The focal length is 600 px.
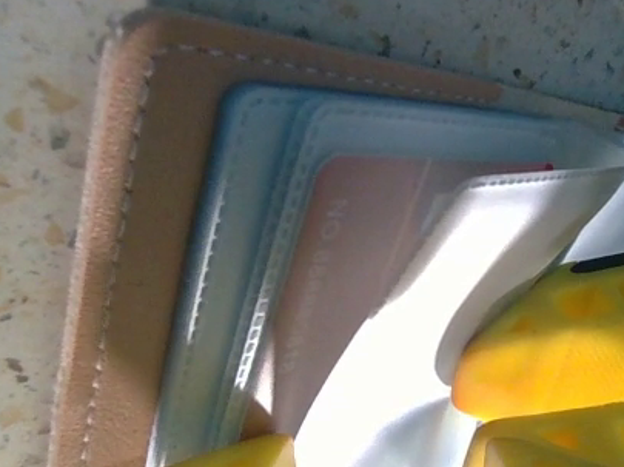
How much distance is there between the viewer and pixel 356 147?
0.08 m

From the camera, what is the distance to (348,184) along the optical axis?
0.264 ft

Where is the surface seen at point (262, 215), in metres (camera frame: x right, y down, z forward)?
(-0.006, -0.002, 0.076)

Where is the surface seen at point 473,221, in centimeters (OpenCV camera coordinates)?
(2.7, -0.2, 9.7)

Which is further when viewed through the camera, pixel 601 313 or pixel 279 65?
pixel 601 313

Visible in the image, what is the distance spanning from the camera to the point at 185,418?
0.285 ft

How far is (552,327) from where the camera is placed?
113mm

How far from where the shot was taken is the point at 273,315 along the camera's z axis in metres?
0.09

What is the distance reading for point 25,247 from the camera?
6.8 cm

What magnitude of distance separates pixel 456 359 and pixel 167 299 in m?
0.07

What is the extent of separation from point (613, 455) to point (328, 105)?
0.212ft

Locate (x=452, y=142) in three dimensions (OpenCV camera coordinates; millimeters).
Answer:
(21, -13, 87)

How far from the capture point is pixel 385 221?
0.287 ft

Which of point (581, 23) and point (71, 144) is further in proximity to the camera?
point (581, 23)

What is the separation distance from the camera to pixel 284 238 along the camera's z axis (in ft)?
0.26

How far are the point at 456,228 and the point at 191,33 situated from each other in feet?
0.17

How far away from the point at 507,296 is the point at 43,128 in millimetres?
89

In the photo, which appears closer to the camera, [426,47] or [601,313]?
[426,47]

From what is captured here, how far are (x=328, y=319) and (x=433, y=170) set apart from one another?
0.03 meters

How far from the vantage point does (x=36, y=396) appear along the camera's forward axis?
0.256 feet
